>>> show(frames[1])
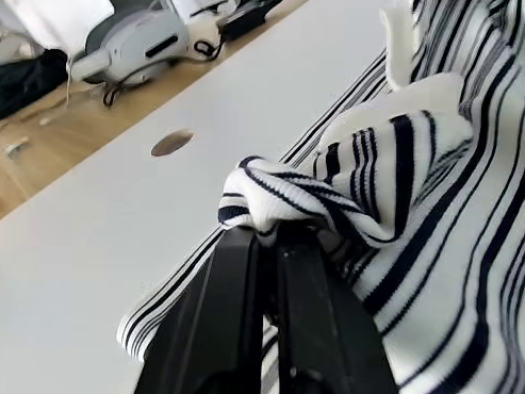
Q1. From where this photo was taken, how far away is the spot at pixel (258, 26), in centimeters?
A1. 65.9 centimetres.

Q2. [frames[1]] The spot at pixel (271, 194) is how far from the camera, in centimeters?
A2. 7.9 centimetres.

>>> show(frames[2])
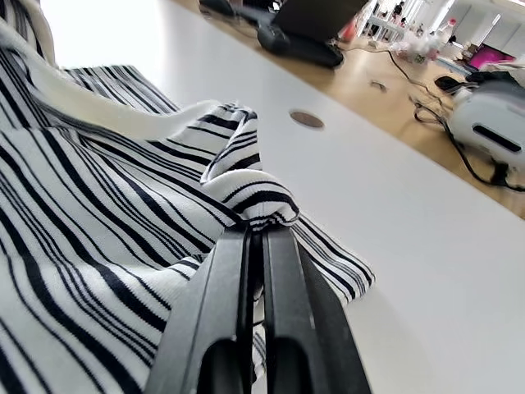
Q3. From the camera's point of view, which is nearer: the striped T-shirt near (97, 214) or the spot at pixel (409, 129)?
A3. The striped T-shirt near (97, 214).

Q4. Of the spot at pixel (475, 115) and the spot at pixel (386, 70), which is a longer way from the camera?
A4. The spot at pixel (386, 70).

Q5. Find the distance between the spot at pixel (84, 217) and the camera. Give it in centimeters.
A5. 13.0 centimetres.

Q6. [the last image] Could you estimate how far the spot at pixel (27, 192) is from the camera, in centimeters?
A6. 13.4 centimetres.

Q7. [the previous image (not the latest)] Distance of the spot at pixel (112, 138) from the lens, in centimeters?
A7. 47.5 centimetres.

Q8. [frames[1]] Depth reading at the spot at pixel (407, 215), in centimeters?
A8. 9.4 centimetres.

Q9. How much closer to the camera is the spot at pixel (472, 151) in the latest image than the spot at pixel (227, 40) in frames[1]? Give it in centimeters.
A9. 18.9 centimetres.

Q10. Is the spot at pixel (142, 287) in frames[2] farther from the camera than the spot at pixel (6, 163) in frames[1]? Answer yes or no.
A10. No.

